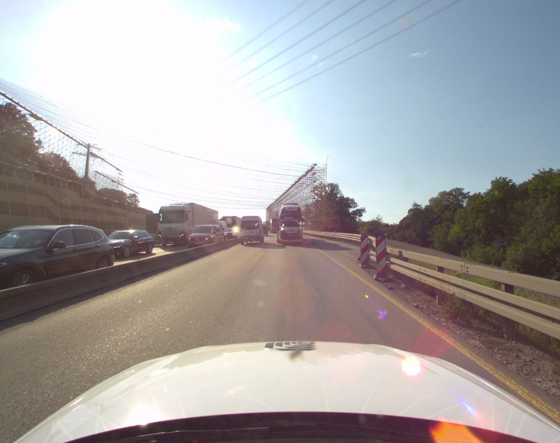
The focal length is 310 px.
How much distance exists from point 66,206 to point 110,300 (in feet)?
289

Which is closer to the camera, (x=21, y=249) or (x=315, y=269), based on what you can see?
(x=21, y=249)

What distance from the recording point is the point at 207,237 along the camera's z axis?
23992mm

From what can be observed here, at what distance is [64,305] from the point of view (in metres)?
6.44

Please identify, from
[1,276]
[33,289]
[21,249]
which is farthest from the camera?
[21,249]

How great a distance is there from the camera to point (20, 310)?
564cm

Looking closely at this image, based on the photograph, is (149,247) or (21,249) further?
(149,247)

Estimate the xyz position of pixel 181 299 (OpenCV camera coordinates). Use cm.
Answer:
(-211, 166, 670)

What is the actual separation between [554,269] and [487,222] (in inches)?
948

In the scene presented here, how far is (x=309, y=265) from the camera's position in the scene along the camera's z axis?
12406mm

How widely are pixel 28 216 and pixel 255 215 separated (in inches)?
2466

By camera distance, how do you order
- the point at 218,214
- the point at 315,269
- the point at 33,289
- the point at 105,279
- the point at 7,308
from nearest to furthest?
the point at 7,308 → the point at 33,289 → the point at 105,279 → the point at 315,269 → the point at 218,214

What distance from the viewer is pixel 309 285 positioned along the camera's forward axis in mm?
8230

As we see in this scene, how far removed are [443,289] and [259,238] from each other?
22.3 meters

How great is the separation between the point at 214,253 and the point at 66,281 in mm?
12352

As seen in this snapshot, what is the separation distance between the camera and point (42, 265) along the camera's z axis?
24.0ft

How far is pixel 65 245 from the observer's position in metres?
7.88

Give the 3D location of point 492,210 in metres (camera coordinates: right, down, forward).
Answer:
(50.59, -2.52, 72.44)

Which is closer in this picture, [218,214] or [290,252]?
[290,252]

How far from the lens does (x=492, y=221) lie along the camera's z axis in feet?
220

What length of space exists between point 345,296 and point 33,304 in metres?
6.22

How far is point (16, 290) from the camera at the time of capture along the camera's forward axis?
18.4 ft

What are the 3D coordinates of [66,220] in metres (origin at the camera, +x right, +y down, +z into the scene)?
(-52.98, -0.18, 77.80)
